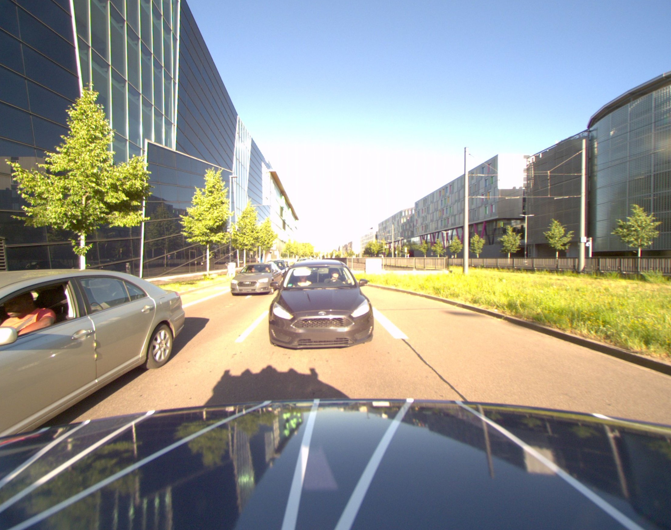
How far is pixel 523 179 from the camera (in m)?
73.5

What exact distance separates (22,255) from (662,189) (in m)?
63.0

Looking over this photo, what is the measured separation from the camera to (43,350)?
2351 millimetres

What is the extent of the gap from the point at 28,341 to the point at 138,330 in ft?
3.43

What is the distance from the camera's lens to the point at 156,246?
63.0 ft

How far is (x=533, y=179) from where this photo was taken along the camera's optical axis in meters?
61.2

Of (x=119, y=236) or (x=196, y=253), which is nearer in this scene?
(x=119, y=236)

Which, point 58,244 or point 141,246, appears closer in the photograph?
point 58,244

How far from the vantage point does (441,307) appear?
9139 millimetres

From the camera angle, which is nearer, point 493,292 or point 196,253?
point 493,292

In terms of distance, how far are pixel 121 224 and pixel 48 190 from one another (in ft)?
6.60

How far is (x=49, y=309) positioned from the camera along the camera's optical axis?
2615 millimetres

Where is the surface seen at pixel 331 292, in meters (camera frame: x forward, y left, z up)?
(5.47, 0.10, -0.53)

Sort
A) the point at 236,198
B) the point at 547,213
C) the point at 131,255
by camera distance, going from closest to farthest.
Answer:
the point at 131,255
the point at 236,198
the point at 547,213

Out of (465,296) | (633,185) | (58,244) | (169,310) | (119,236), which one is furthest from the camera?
(633,185)

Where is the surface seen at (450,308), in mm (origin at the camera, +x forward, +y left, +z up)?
(8868, -3523, -1332)

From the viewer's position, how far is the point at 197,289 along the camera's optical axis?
14.4m

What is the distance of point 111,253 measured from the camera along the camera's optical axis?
1496cm

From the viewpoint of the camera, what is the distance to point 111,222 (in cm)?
877

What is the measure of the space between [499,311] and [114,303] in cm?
840

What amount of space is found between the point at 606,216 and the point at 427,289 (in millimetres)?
52388

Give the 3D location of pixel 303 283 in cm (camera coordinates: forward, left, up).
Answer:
(643, 77, -42)

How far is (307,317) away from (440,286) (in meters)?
9.43
